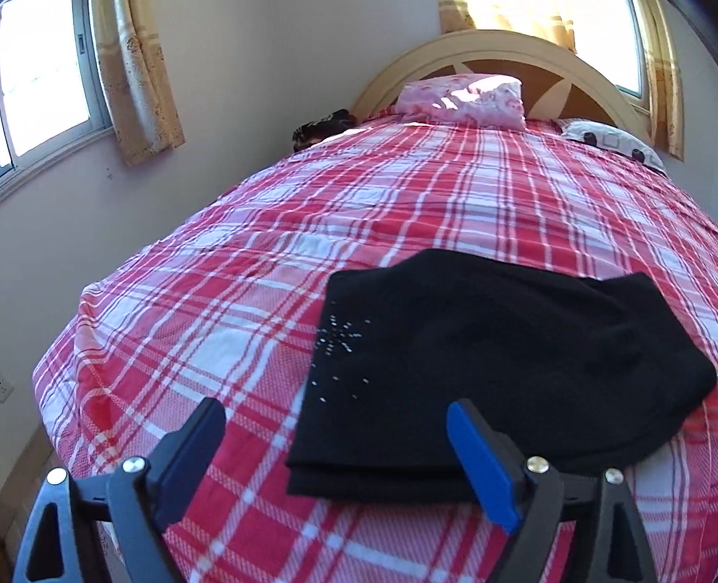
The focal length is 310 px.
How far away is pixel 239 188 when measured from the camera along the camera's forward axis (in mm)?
640

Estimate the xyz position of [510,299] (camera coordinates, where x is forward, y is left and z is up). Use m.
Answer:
(0.181, -0.098, -0.003)

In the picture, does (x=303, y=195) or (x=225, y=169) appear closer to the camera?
(x=303, y=195)

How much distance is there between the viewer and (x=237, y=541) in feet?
0.365

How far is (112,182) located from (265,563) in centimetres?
134.2

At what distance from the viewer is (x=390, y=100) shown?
152.5 cm

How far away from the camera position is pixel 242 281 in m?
0.284

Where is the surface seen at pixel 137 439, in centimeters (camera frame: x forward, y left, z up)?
(15.7, 15.6, -10.3)

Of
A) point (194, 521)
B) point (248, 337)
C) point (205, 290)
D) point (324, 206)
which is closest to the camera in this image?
point (194, 521)

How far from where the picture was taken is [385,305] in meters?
0.198

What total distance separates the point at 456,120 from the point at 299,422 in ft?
4.040

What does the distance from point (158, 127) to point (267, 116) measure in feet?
2.844

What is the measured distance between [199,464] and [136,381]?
7.21 inches

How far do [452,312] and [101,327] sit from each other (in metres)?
0.352

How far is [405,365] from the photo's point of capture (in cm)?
16.5

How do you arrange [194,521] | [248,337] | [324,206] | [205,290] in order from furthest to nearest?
[324,206]
[205,290]
[248,337]
[194,521]

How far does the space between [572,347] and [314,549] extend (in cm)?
18.5

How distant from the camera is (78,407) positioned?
162 mm

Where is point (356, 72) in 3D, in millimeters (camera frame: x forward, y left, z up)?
(1492, -14, 1307)

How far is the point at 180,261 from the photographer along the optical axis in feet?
1.106

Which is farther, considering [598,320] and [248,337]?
[248,337]

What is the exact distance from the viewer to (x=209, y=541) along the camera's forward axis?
0.109 metres

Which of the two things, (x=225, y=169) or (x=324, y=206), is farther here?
(x=225, y=169)
